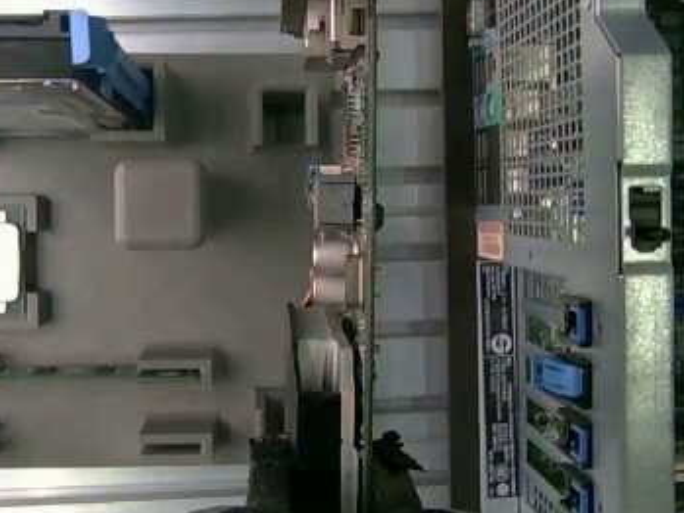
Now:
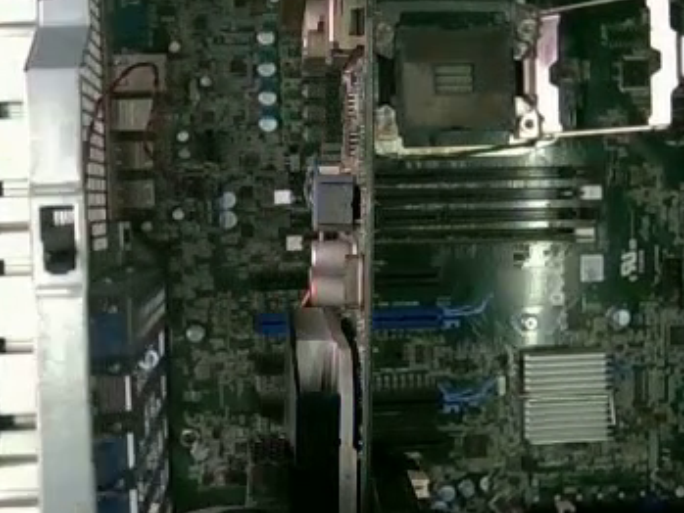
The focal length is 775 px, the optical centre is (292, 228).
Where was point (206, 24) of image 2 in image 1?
hidden
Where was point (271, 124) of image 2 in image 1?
hidden
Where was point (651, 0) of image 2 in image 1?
out of view
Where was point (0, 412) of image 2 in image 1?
hidden
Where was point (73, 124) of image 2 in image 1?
[664, 108]
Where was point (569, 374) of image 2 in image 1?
out of view
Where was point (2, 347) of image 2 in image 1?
hidden
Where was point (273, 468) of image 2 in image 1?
on the gripper
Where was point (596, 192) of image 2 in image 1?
out of view
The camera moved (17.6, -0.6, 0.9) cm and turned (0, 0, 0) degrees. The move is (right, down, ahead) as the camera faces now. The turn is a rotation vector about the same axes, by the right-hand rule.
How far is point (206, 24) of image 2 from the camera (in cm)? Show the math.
In image 1: hidden, so can't triangulate
Depth ≈ 37.2 cm
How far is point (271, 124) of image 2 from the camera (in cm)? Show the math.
In image 1: hidden, so can't triangulate
Depth ≈ 36.5 cm
